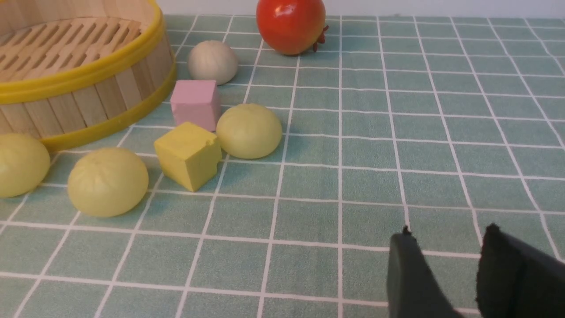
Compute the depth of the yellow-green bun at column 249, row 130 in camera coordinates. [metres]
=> 0.317 m
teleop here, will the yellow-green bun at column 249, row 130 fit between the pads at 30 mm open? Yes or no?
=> no
